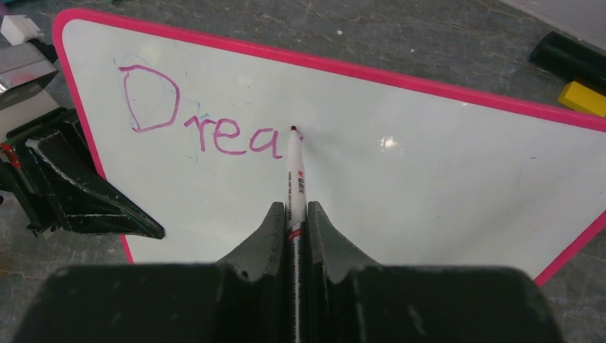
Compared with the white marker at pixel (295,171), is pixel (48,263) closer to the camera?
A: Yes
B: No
B
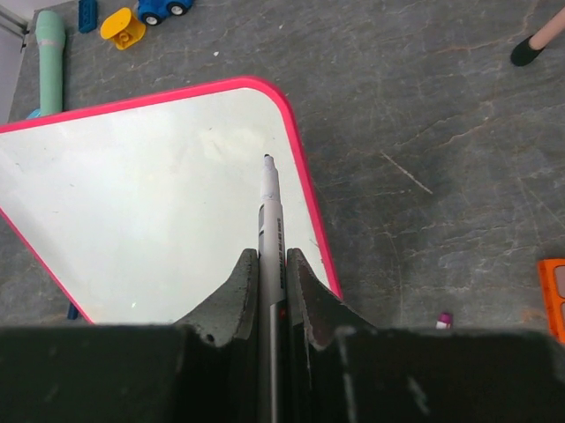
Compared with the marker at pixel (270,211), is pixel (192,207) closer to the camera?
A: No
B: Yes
A
